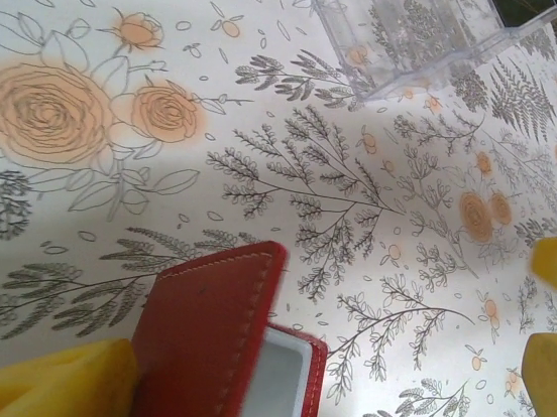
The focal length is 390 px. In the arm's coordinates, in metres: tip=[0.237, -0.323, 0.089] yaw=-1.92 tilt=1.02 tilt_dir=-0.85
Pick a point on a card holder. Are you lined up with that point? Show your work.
Card holder: pixel (199, 362)
Going straight down, the gripper lands at: (209, 361)
Error right in the picture ≈ -0.029 m
Error up in the picture ≈ -0.002 m
Picture right, in the arm's axes = (cos(yaw), sin(yaw)) = (cos(-1.92), sin(-1.92)) = (-0.342, -0.940)
Picture up, in the arm's axes = (-sin(yaw), cos(yaw)) = (0.940, -0.342)
Move = error right * picture right + error up * picture up = -0.029 * (-0.342, -0.940) + (-0.002) * (0.940, -0.342) = (0.008, 0.028) m
Target = tip + move = (0.237, -0.323) + (0.008, 0.028) = (0.245, -0.295) m
Distance to move = sqrt(0.008^2 + 0.028^2) = 0.029 m
Lined up (within 0.02 m)? 0.029 >= 0.02, so no
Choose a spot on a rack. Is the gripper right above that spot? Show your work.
Rack: pixel (420, 28)
Going straight down, the gripper lands at: (209, 361)
Error right in the picture ≈ 0.148 m
Error up in the picture ≈ 0.254 m
Picture right, in the arm's axes = (cos(yaw), sin(yaw)) = (cos(-1.92), sin(-1.92)) = (-0.342, -0.940)
Picture up, in the arm's axes = (-sin(yaw), cos(yaw)) = (0.940, -0.342)
Move = error right * picture right + error up * picture up = 0.148 * (-0.342, -0.940) + 0.254 * (0.940, -0.342) = (0.188, -0.226) m
Target = tip + move = (0.237, -0.323) + (0.188, -0.226) = (0.425, -0.549) m
Distance to move = sqrt(0.188^2 + (-0.226)^2) = 0.294 m
Lined up (within 0.02 m)? 0.294 >= 0.02, so no
